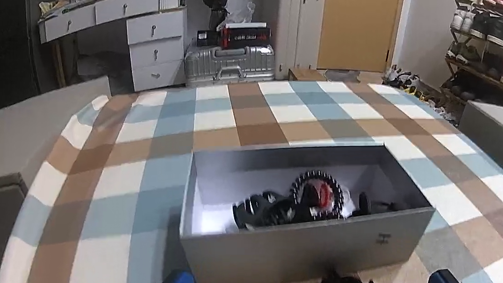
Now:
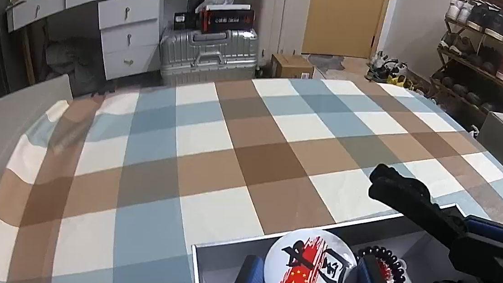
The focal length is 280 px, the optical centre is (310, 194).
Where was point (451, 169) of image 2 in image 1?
[417, 143]
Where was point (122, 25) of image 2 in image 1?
[149, 41]
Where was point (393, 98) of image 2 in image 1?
[379, 94]
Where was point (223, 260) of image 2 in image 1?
[213, 169]
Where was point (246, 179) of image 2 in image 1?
[241, 143]
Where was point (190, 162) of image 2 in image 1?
[203, 134]
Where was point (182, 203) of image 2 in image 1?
hidden
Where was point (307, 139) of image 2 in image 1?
[294, 121]
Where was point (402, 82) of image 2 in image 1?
[413, 93]
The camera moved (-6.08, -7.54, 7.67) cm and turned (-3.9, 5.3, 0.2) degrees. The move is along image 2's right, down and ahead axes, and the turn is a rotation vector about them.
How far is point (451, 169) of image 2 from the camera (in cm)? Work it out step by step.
Same point in image 1: (417, 143)
Lens distortion: too large to triangulate
Depth by eye: about 34.5 cm
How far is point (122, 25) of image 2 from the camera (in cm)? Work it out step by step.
Same point in image 1: (149, 41)
Lens distortion: too large to triangulate
Depth by eye: about 98.1 cm
